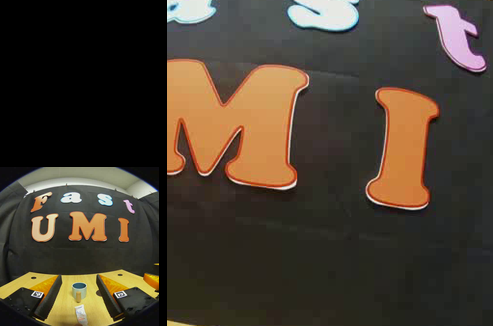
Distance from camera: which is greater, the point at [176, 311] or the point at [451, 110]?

The point at [451, 110].

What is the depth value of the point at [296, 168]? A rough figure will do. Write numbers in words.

Sixty-one centimetres.

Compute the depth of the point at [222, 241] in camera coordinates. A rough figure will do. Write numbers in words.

Fifty-seven centimetres.

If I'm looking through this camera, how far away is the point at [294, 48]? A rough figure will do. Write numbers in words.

Sixty-five centimetres.

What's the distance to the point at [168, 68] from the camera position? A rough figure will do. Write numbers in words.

Sixty-one centimetres.

